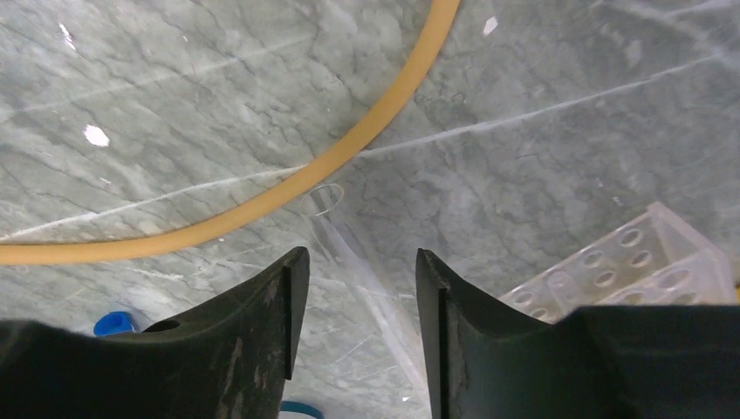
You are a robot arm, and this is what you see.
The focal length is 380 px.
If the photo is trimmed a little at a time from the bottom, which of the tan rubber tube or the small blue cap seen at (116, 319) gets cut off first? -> the small blue cap
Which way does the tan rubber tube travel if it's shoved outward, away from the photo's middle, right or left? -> left
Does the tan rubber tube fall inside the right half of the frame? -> no
